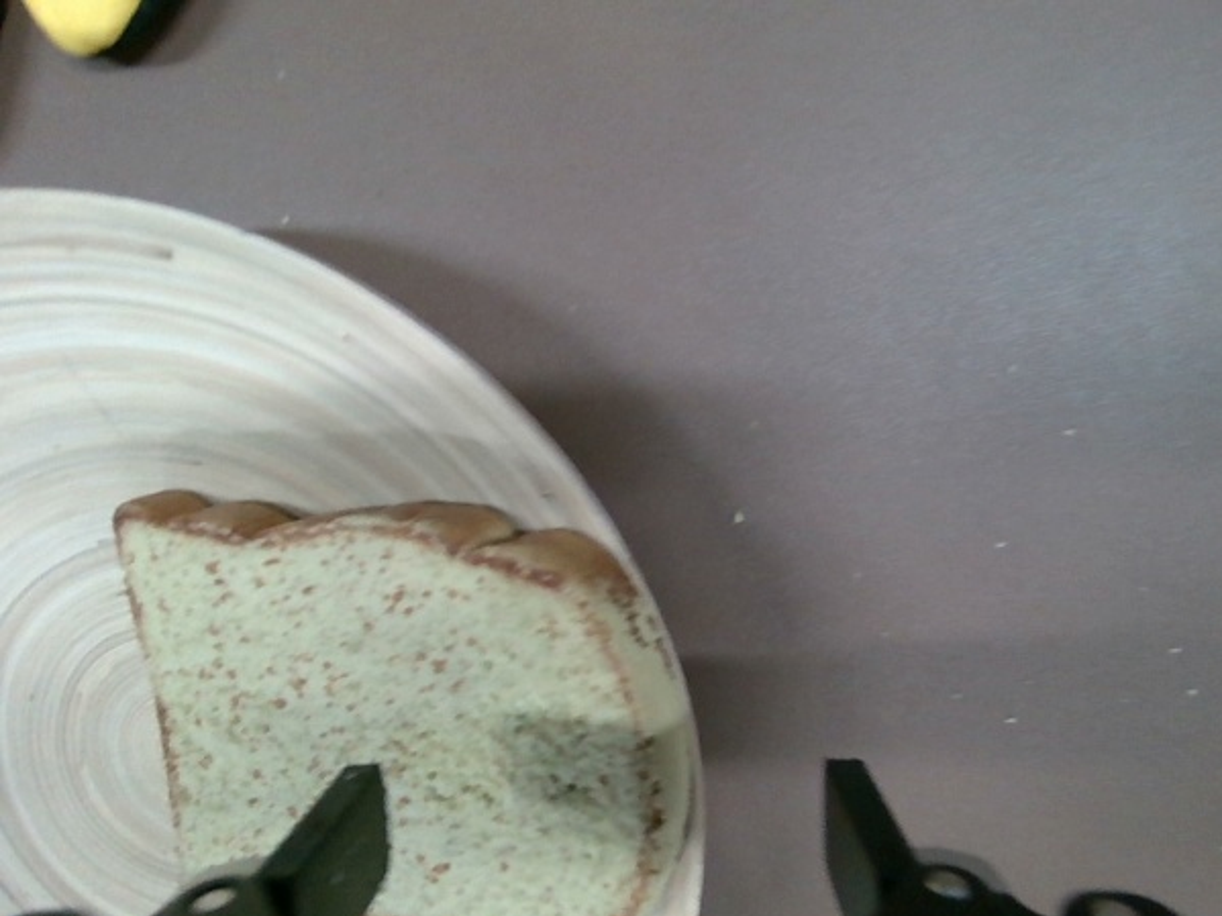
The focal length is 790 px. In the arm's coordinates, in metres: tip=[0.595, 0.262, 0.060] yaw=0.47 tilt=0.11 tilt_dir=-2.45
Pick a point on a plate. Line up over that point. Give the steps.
Plate: at (178, 351)
Where the gripper would land: (613, 757)
Gap right in the image ≈ -0.112 m
Gap up in the image ≈ 0.091 m
Image right, in the arm's axes = (cos(yaw), sin(yaw)) = (cos(0.47), sin(0.47)) = (0.892, 0.453)
Image up, in the arm's axes = (-sin(yaw), cos(yaw)) = (-0.453, 0.892)
Move = gap right * image right + gap up * image up = -0.112 * (0.892, 0.453) + 0.091 * (-0.453, 0.892) = (-0.141, 0.030) m
Target = tip + move = (0.595, 0.262) + (-0.141, 0.030) = (0.454, 0.292) m
Distance to move = sqrt((-0.141)^2 + 0.030^2) = 0.144 m
Lined up before the move (within 0.02 m)? 0.144 >= 0.02, so no
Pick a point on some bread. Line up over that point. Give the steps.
Bread: at (451, 647)
Where the gripper would land: (613, 757)
Gap right in the image ≈ -0.036 m
Gap up in the image ≈ 0.024 m
Image right, in the arm's axes = (cos(yaw), sin(yaw)) = (cos(0.47), sin(0.47)) = (0.892, 0.453)
Image up, in the arm's axes = (-sin(yaw), cos(yaw)) = (-0.453, 0.892)
Move = gap right * image right + gap up * image up = -0.036 * (0.892, 0.453) + 0.024 * (-0.453, 0.892) = (-0.043, 0.005) m
Target = tip + move = (0.595, 0.262) + (-0.043, 0.005) = (0.552, 0.267) m
Distance to move = sqrt((-0.043)^2 + 0.005^2) = 0.043 m
Lined up before the move (within 0.02 m)? 0.043 >= 0.02, so no
